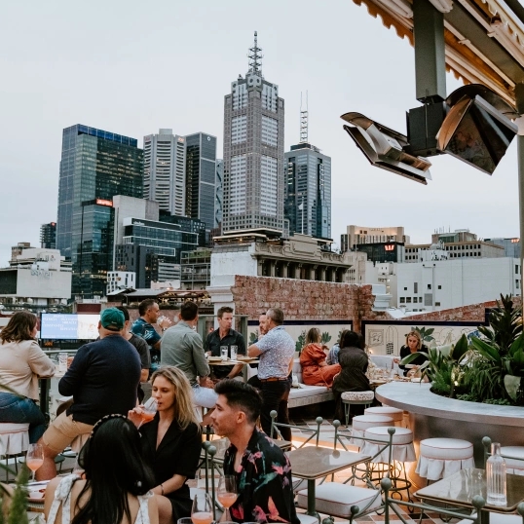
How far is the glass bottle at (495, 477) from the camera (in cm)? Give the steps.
Edge pixels: (495, 442), (497, 505)
Real span ≈ 32.8 cm
Apparent span = √((497 − 495)² + (505 − 442)²) = 63 px
Focal length ≈ 600 px
Distance = focal length × real span / apparent span = 600 × 32.8 / 63 = 312.4 cm
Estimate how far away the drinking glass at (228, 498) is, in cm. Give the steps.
Edge pixels: (225, 475), (229, 520)
Real span ≈ 19.2 cm
Apparent span = √((229 − 225)² + (520 − 475)²) = 45 px
Distance = focal length × real span / apparent span = 600 × 19.2 / 45 = 256.0 cm
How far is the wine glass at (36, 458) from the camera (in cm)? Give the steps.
Edge pixels: (33, 443), (33, 478)
Real span ≈ 16.6 cm
Apparent span = 478 − 443 = 35 px
Distance = focal length × real span / apparent span = 600 × 16.6 / 35 = 284.6 cm
